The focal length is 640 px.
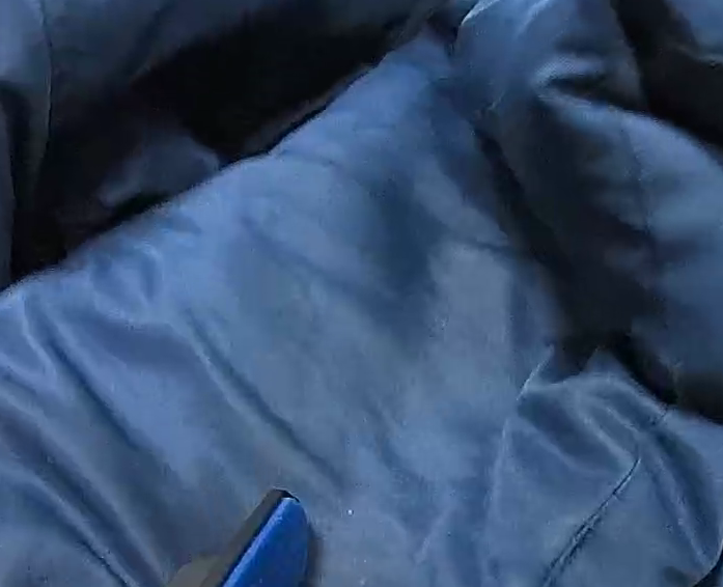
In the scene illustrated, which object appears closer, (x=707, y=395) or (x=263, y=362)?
(x=707, y=395)

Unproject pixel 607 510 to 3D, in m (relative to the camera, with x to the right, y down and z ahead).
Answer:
(0.039, 0.036, 0.094)

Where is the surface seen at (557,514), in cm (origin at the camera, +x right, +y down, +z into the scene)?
(3.1, 3.6, 9.7)

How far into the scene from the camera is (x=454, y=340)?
0.427ft

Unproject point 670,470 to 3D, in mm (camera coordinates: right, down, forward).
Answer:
(51, 30, 95)

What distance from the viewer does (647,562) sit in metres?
0.09

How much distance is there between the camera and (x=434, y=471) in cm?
11.3

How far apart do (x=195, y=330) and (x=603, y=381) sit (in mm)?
81

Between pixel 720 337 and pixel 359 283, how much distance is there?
0.07 metres

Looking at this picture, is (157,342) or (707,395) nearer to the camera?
(707,395)

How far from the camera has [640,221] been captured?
101 millimetres

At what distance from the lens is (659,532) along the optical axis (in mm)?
91

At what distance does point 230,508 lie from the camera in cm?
11.1

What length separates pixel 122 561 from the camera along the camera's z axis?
104mm

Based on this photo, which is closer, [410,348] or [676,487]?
[676,487]

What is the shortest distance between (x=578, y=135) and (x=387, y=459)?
0.223ft

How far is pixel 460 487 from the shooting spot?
10.9cm

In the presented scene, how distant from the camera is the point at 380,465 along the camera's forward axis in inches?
4.58

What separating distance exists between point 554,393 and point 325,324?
48 mm

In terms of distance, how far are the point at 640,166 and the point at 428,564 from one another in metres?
0.08
